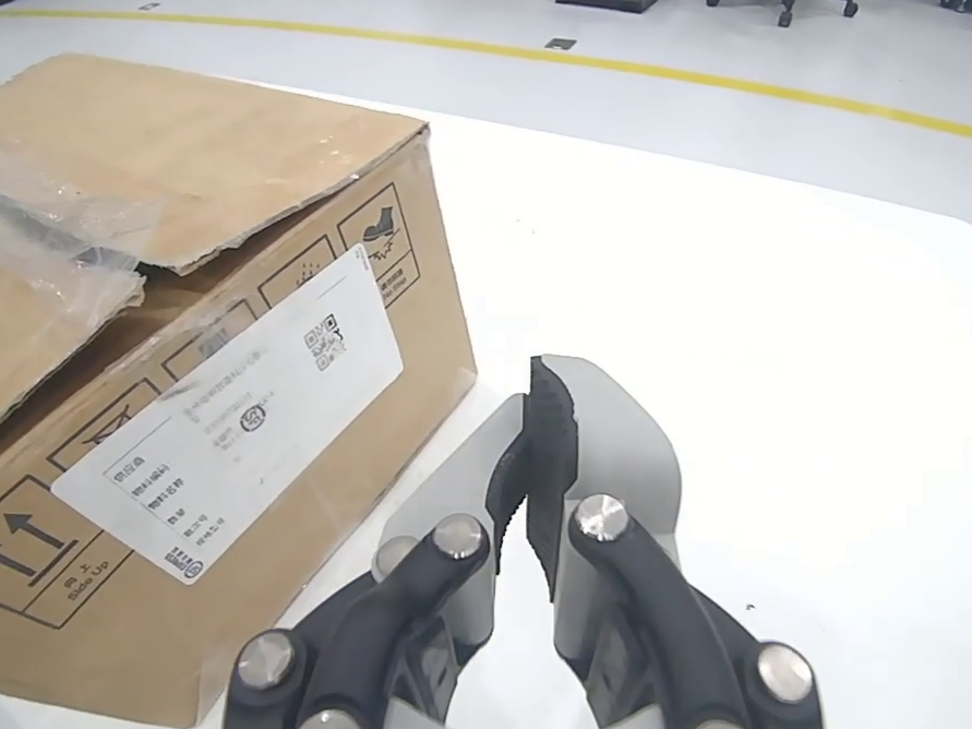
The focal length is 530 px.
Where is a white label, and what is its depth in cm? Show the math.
Pixel: (229, 421)
Edges: (116, 538), (387, 315)
Apparent span = sqrt((387 - 116)^2 + (538 - 315)^2) = 351 px
Physical span ≈ 12.7 cm
Distance = focal length * physical span / apparent span = 530 * 12.7 / 351 = 19.2 cm
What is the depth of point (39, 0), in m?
3.332
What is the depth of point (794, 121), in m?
1.799
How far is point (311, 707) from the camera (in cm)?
6.3
